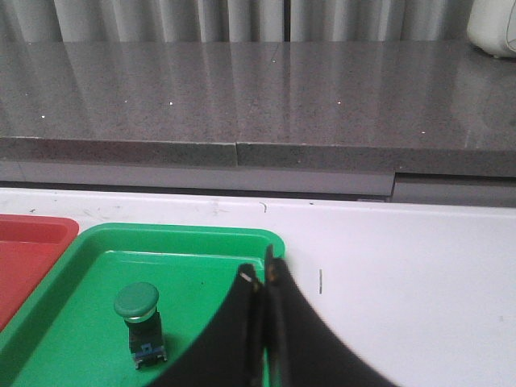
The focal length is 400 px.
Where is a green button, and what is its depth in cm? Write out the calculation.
Pixel: (137, 298)
Opposite edges: (115, 300), (157, 300)
Size in pixels = 157 - 115 = 42 px
Real size ≈ 3.5 cm
Depth = focal length * real size / size in pixels = 400 * 3.5 / 42 = 33.3 cm
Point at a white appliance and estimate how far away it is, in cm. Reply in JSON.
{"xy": [492, 26], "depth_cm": 83.0}
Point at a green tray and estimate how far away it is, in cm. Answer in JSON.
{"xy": [65, 339], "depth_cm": 40.1}
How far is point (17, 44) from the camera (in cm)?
111.8
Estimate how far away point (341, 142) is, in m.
0.551
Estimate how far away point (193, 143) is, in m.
0.570
